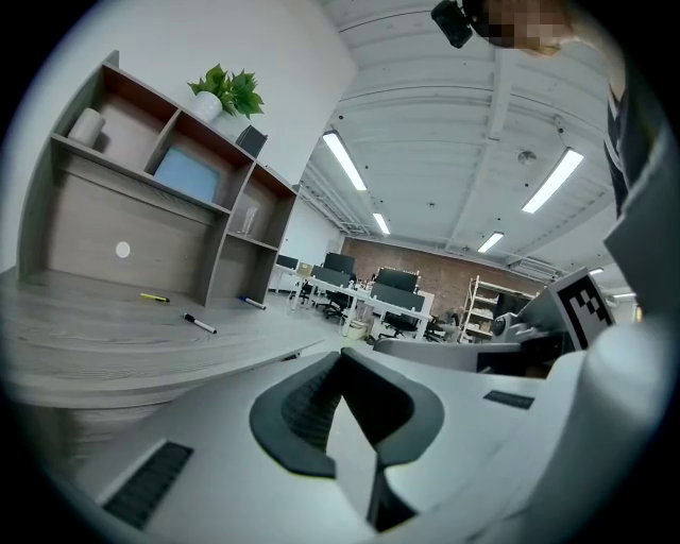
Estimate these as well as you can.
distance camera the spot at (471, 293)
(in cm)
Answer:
378.4 cm
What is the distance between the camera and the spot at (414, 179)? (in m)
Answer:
2.365 m
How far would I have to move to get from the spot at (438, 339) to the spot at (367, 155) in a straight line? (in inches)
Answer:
167.3 in
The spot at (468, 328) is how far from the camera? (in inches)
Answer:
136.6 in
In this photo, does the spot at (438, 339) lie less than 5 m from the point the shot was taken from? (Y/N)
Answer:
Y
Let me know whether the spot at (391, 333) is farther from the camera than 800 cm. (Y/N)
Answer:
N
